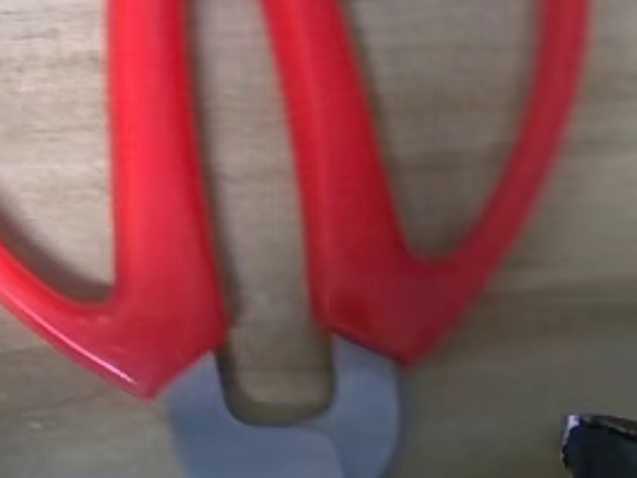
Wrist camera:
Question: How far is the red-handled scissors near x=224, y=123 from where the picture was taken? Give it in inches.
Answer: 4.5

Question: Using depth, how far is point x=42, y=366 from the red-handled scissors near x=224, y=123? Give it in inches.
Answer: 1.4

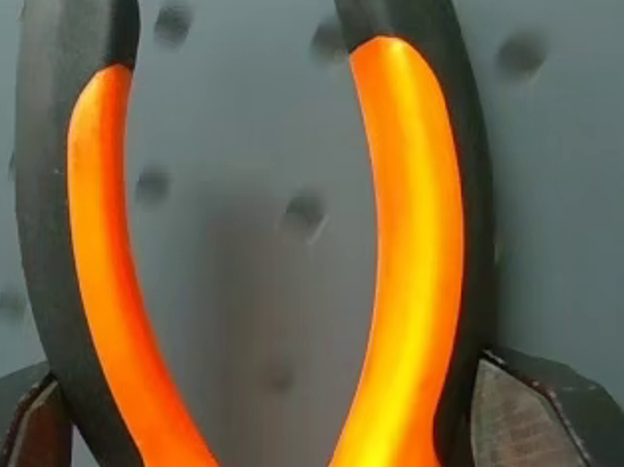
Question: How far is the pliers near x=402, y=338 from where the picture was taken? Give it in inches.
Answer: 3.6

Question: Using depth, how far is point x=497, y=358 from the pliers near x=402, y=338? Give it in inches.
Answer: 0.5

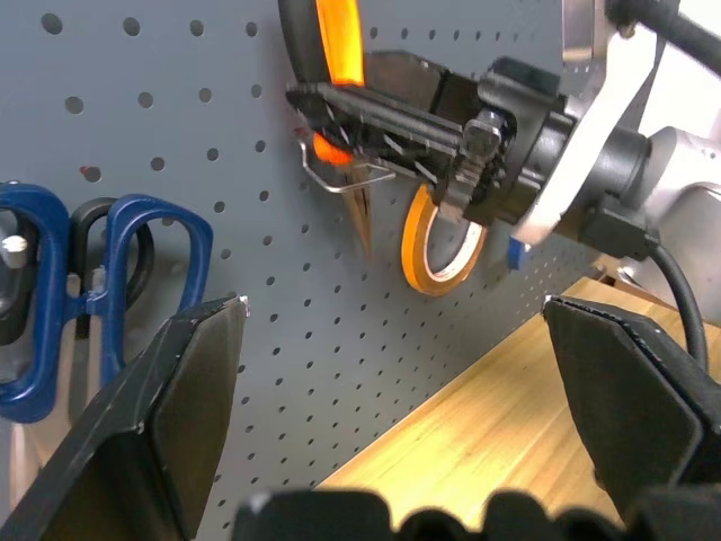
Question: How far is point x=8, y=142 from where the picture was taken? Give it in inches.
Answer: 5.7

Question: Using depth, how far is point x=661, y=218 from point x=595, y=194? Give it in inches.
Answer: 1.1

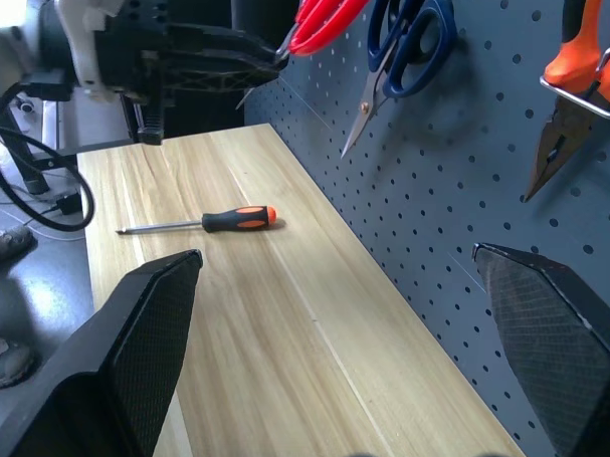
Question: How far is the slim black-and-orange-handled screwdriver near x=203, y=222 from where the picture was taken? Give it in inches.
Answer: 18.0

Question: Using depth, how far is the slim black-and-orange-handled screwdriver near x=203, y=222 from point x=122, y=171? Give it in inches.
Answer: 6.8

